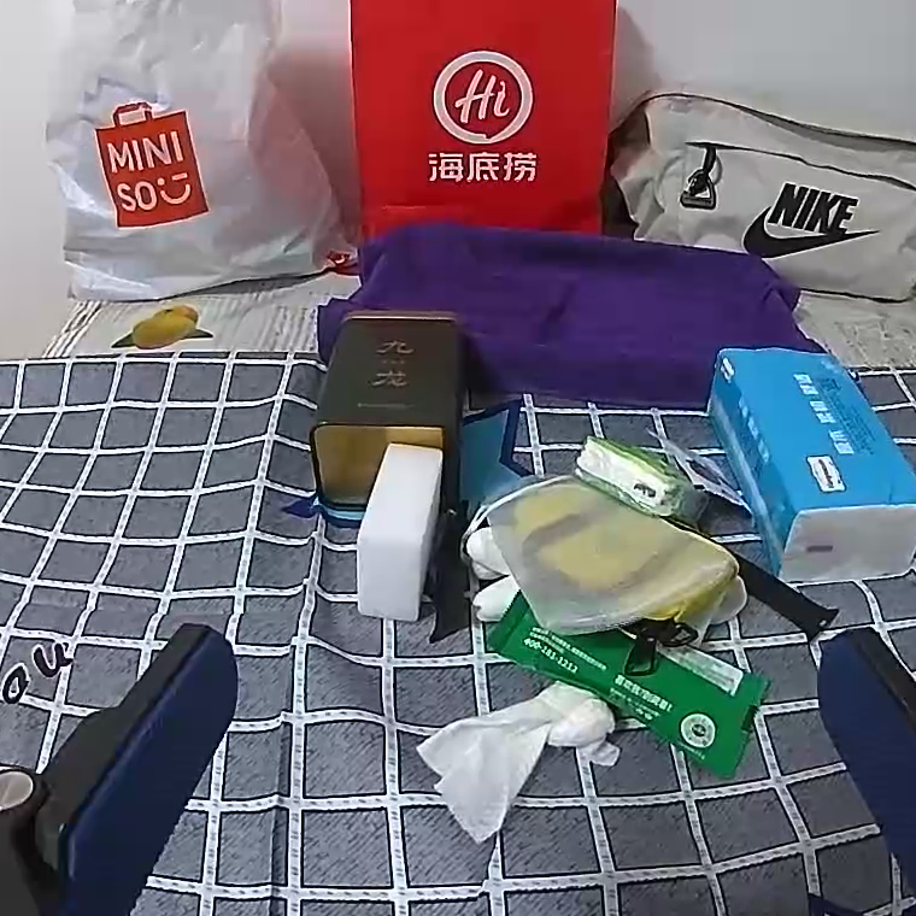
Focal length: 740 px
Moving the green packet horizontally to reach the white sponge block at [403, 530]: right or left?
left
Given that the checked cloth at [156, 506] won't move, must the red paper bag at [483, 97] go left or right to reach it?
left
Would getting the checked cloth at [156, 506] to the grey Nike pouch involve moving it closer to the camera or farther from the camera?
farther
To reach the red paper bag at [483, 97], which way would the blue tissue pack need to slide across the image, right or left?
left
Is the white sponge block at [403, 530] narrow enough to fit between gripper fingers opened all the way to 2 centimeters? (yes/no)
No.
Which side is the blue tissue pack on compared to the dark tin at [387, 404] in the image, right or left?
right
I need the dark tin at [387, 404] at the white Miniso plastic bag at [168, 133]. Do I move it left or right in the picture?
left
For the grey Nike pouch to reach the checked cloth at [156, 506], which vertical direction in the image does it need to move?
down
